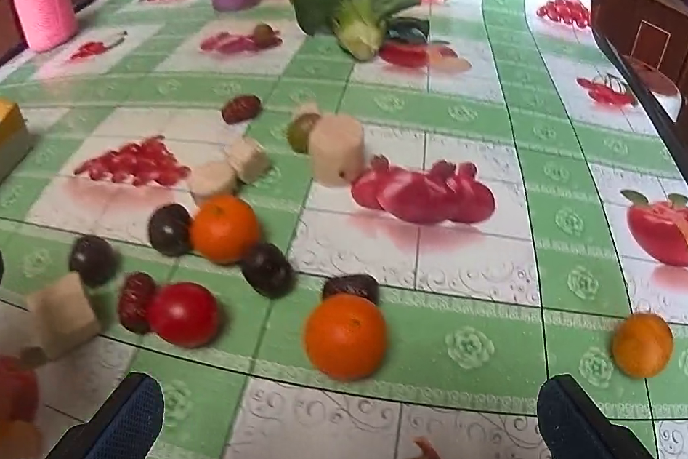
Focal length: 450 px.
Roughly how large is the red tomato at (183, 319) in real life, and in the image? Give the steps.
Real span ~ 2.9 cm
Edges: (179, 282), (187, 348)
Span in pixels = sqrt((187 - 179)**2 + (348 - 282)**2) = 66 px
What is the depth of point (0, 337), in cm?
18.6
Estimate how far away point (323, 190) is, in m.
0.265
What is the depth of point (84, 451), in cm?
6.9
